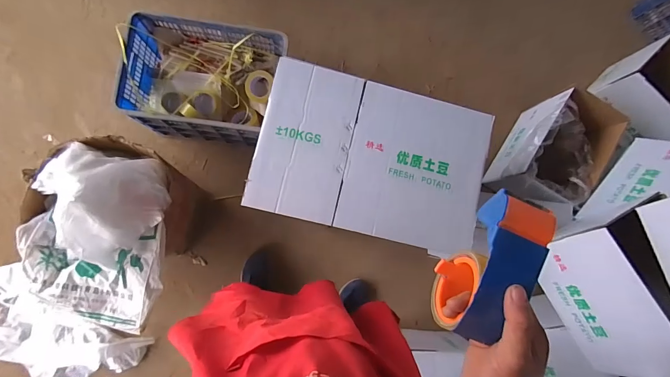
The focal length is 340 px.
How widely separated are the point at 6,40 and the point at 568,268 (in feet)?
7.066

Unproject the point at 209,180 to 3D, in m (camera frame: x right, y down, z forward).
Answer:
(-0.532, -0.032, 1.427)

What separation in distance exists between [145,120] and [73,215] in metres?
0.448

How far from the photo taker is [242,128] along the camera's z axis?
115.5 cm

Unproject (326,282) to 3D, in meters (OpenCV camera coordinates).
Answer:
(-0.019, 0.226, 0.812)

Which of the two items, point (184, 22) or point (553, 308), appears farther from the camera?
point (184, 22)

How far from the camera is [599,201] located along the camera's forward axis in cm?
112.5

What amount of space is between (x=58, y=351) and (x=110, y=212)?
70.4 cm

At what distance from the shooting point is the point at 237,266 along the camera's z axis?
141.2 cm

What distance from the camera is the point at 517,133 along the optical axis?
4.507 feet

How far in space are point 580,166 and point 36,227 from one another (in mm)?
1835

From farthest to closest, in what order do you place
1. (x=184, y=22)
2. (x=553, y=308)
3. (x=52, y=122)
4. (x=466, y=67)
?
(x=466, y=67) > (x=52, y=122) > (x=184, y=22) > (x=553, y=308)

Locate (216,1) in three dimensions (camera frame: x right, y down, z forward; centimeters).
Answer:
(-52.2, -82.4, 148.4)

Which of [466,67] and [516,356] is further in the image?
[466,67]

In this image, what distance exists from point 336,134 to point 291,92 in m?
0.165

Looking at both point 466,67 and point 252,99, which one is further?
point 466,67

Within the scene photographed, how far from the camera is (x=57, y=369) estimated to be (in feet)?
4.089

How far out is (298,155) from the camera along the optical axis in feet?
2.952

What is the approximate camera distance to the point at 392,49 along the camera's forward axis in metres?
1.504

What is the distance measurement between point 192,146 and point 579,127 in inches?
59.39

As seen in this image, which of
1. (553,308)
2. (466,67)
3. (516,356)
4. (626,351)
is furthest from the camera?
(466,67)

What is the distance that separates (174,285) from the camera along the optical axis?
4.192 feet

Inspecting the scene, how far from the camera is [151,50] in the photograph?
4.050 feet
